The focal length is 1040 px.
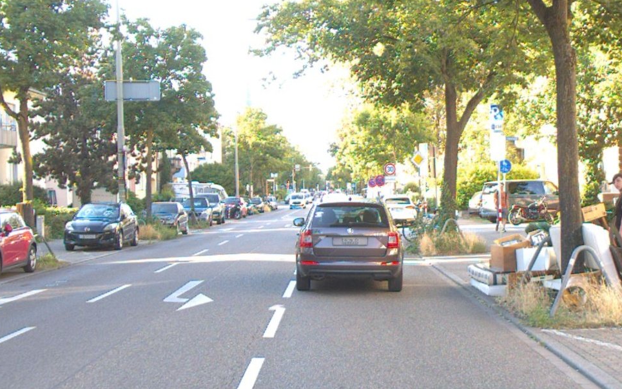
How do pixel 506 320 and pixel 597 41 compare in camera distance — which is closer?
pixel 506 320

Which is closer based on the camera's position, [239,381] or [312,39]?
[239,381]

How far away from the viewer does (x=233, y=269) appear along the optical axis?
21449mm

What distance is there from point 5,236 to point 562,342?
1447 cm

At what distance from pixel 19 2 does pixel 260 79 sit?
27.3 ft

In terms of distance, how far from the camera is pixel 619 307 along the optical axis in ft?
39.6

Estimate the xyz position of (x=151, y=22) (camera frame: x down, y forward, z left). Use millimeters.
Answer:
(-6600, 42381, 6461)

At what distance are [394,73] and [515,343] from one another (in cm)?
1762

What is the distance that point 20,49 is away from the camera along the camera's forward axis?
23.6 m

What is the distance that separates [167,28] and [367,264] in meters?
29.6

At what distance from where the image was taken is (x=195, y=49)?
42290 mm

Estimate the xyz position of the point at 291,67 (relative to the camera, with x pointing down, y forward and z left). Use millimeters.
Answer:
(-3634, 31358, 599)

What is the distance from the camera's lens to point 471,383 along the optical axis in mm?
8685

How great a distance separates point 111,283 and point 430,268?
6.76 m

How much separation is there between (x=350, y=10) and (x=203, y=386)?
16123 millimetres

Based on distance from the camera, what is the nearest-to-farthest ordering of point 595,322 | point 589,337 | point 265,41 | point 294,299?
point 589,337 → point 595,322 → point 294,299 → point 265,41

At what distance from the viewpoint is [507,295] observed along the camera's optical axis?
14.8 meters

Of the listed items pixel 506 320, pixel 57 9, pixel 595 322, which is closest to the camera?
pixel 595 322

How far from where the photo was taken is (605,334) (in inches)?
442

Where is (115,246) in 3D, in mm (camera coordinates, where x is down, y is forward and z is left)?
(1597, 33516, 6234)

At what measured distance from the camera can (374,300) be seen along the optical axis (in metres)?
15.2

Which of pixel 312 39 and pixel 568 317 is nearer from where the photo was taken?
pixel 568 317

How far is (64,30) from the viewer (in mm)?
25211
